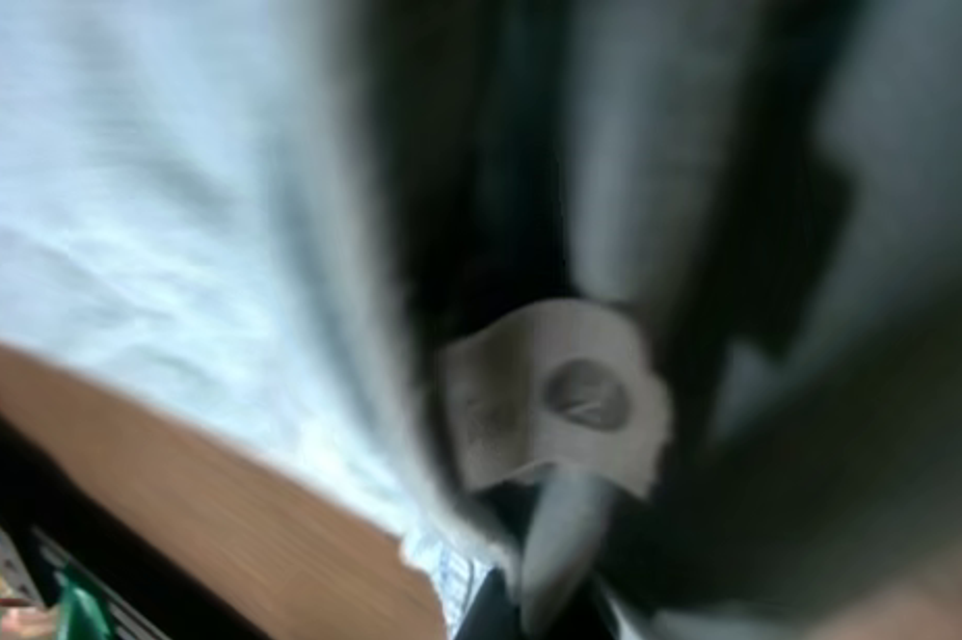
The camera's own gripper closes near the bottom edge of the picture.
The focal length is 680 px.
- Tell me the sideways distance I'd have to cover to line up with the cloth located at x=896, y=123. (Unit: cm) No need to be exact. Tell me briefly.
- 4 cm right, more or less.
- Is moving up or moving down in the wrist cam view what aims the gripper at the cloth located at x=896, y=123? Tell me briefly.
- Direction: up.
